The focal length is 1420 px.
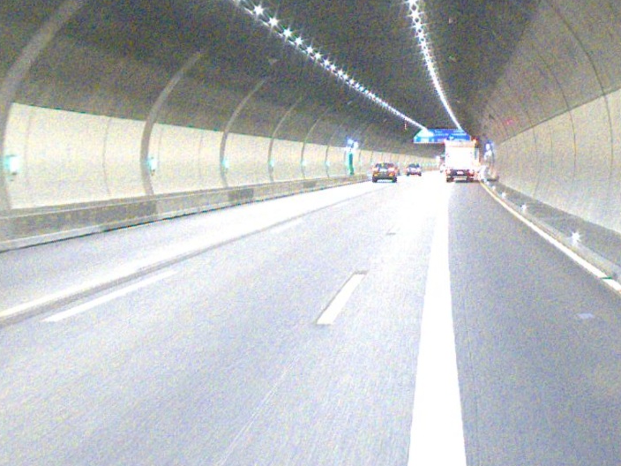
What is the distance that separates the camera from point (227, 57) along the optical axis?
6675cm

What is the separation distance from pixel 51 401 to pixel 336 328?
435 centimetres

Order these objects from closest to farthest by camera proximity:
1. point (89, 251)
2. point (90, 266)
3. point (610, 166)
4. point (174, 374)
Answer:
point (174, 374), point (90, 266), point (89, 251), point (610, 166)

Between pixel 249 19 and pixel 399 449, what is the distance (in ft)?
176

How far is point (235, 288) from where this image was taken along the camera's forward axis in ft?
58.1

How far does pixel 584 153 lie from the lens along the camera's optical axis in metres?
40.7

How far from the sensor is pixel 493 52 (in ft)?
187

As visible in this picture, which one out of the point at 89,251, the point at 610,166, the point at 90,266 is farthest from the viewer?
the point at 610,166

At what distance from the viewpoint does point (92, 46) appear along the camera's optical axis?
4609 cm

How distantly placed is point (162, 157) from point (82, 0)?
24.0 metres

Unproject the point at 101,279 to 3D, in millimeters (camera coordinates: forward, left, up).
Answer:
(19312, 2734, -568)

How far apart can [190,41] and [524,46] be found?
1702cm

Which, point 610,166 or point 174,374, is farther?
point 610,166

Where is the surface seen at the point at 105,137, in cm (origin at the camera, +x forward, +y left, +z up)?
(5453, 763, 344)

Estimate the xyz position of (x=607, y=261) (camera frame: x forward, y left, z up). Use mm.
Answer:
(21208, -4470, -426)

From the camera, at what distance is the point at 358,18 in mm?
68804

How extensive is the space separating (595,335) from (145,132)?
4923 centimetres

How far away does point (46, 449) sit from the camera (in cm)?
798

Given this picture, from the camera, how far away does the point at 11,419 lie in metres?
8.88

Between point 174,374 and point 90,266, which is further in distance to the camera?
point 90,266

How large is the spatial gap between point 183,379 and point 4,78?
3195 cm

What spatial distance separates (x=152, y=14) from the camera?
4882 cm
